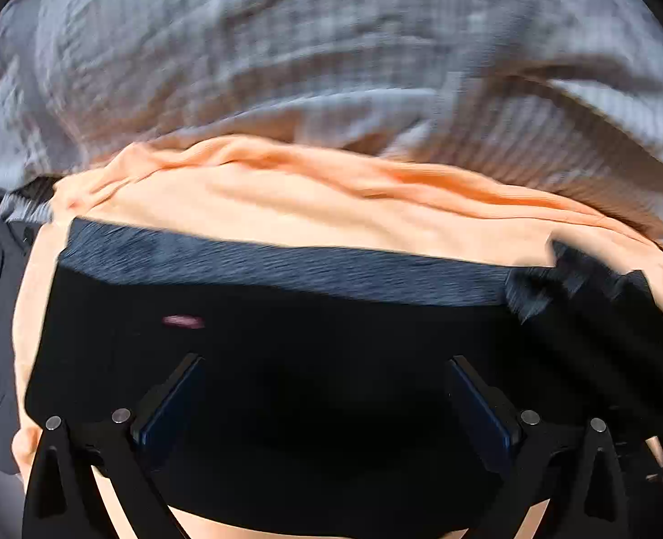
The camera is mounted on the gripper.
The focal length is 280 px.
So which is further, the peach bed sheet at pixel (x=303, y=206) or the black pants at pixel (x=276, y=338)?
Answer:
peach bed sheet
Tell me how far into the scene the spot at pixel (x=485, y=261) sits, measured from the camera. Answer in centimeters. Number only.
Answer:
19.9
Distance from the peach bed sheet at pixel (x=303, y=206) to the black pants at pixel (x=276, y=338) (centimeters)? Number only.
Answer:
9.7
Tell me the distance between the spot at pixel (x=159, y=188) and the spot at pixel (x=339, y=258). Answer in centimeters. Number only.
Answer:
16.7
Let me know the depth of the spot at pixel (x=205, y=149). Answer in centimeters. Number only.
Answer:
21.1
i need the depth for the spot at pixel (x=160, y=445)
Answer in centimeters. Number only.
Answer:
6.2
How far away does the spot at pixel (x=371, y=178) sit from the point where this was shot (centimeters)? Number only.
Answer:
20.0
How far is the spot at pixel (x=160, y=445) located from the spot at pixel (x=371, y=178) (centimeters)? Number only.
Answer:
20.3
